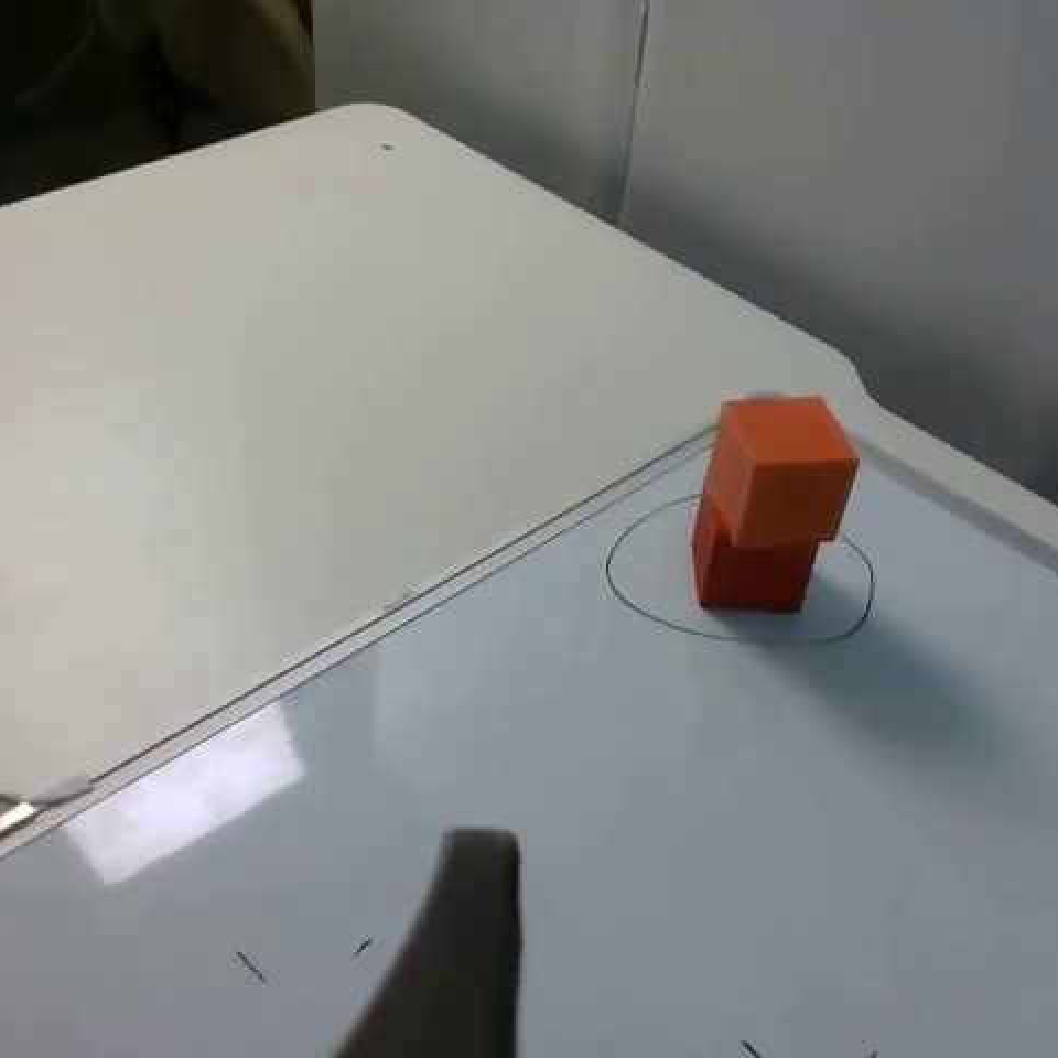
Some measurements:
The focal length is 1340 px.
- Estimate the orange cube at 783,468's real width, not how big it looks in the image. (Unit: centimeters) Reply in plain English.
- In reality, the orange cube at 783,468 is 7.0 centimeters wide.
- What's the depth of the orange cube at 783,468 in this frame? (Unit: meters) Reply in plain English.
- The depth of the orange cube at 783,468 is 0.597 meters.
